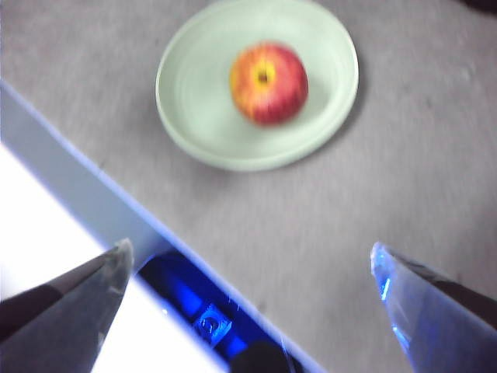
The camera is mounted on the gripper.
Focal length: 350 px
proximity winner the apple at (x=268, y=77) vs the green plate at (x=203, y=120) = The apple
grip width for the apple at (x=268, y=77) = 7 cm
